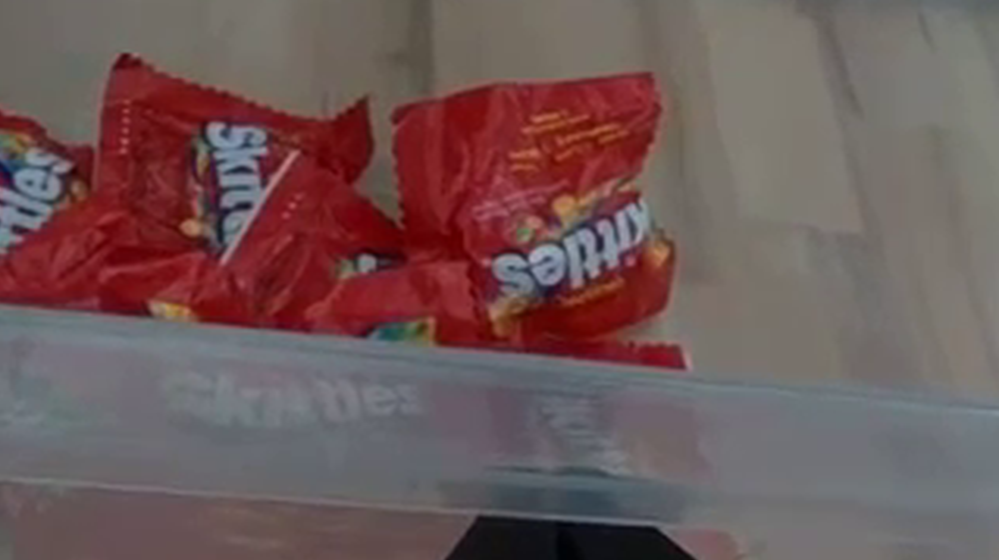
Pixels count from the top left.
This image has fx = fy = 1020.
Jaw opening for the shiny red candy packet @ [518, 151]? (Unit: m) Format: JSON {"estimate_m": 0.057}
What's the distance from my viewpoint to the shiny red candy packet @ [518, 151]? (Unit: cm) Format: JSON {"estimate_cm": 24.0}
